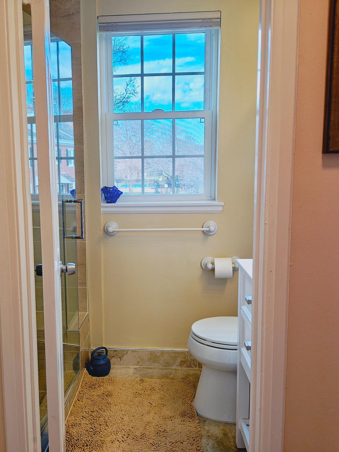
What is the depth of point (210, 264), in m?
2.594
